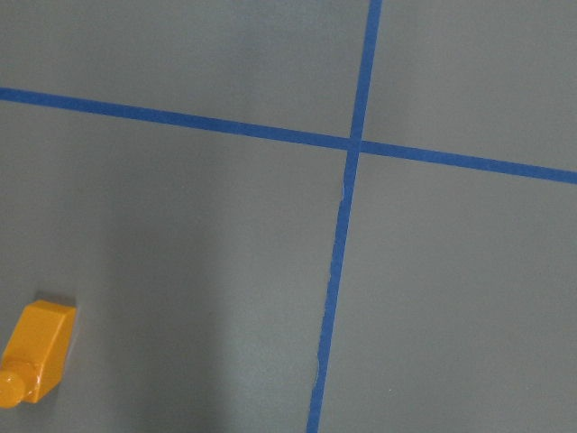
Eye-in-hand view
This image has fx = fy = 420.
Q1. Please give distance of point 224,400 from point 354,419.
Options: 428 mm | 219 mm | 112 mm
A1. 112 mm

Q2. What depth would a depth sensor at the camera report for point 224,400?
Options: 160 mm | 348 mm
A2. 348 mm

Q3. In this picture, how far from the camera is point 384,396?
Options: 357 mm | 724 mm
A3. 357 mm

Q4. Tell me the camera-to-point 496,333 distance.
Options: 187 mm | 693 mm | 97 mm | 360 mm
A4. 360 mm

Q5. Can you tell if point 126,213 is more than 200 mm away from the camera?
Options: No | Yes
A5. Yes

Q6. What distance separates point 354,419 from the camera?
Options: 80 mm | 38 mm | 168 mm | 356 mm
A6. 356 mm

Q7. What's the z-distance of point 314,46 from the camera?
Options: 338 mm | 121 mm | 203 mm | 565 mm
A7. 338 mm

